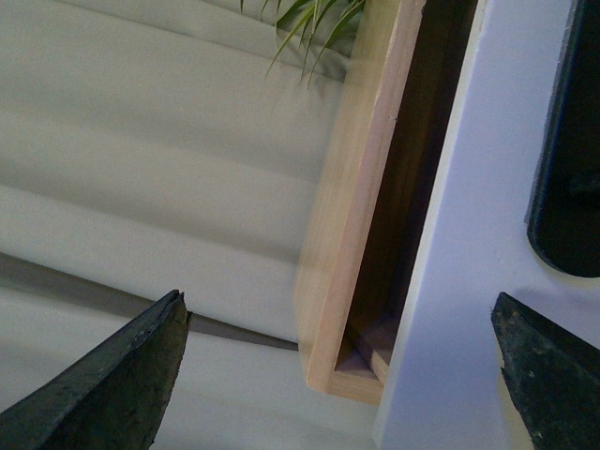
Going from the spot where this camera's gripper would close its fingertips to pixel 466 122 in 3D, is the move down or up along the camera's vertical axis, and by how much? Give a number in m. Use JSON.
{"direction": "up", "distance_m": 0.047}

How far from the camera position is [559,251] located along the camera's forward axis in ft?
0.313

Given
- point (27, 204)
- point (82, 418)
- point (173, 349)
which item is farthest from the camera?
point (27, 204)

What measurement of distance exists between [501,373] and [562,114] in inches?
2.73

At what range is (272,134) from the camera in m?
0.480

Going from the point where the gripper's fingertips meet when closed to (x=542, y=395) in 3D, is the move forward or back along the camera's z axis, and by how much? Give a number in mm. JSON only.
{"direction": "back", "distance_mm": 22}

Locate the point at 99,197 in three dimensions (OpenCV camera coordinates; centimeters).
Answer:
(-24.7, -4.1, 46.0)

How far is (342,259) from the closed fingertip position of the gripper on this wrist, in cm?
6.7

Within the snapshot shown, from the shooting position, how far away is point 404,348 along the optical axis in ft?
0.331

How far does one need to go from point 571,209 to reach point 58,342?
48.5cm

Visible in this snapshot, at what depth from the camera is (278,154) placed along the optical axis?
0.483m

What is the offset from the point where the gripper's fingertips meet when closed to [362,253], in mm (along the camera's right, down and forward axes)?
(18, -8, 66)

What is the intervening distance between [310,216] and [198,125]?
0.603ft

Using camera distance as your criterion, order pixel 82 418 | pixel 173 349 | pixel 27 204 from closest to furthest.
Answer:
1. pixel 82 418
2. pixel 173 349
3. pixel 27 204

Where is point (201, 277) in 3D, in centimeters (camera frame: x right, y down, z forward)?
(-11.8, 5.7, 44.7)

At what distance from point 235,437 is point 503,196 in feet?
1.545

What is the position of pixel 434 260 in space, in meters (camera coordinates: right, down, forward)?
(0.036, 0.008, 0.100)

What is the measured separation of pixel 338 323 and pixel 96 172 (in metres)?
0.418

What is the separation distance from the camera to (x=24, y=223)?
42.6cm

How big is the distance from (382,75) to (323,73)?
1.112ft

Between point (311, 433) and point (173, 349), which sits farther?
point (311, 433)

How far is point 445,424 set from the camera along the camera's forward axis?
0.326 feet

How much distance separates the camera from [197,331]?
0.454 m

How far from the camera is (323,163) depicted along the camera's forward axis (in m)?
0.480

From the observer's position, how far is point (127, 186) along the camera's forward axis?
1.531ft

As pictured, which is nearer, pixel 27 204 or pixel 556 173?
pixel 556 173
